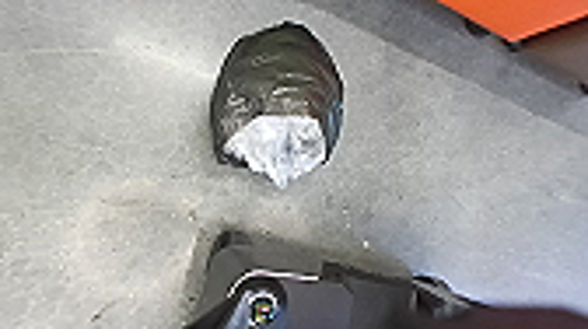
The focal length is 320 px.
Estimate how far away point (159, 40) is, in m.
0.75
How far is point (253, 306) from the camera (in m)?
0.51
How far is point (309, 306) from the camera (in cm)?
56.0
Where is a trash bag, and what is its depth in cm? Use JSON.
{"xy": [278, 106], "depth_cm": 56.5}
